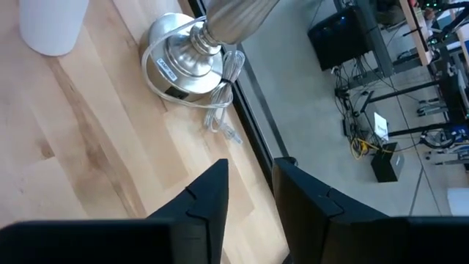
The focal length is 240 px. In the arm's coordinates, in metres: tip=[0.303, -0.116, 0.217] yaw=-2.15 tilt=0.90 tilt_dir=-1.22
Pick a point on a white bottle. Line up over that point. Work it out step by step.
White bottle: pixel (51, 17)
Where the gripper would land: (125, 194)
Gap right in the image ≈ -0.103 m
Gap up in the image ≈ 0.143 m
Image right, in the arm's axes = (cos(yaw), sin(yaw)) = (cos(-2.15), sin(-2.15)) = (-0.547, -0.837)
Image up, in the arm's axes = (-sin(yaw), cos(yaw)) = (0.837, -0.547)
Move = gap right * image right + gap up * image up = -0.103 * (-0.547, -0.837) + 0.143 * (0.837, -0.547) = (0.176, 0.008) m
Target = tip + move = (0.303, -0.116) + (0.176, 0.008) = (0.479, -0.108) m
Length of the move = sqrt(0.176^2 + 0.008^2) = 0.176 m
Lined up before the move (within 0.02 m)? 0.176 >= 0.02, so no
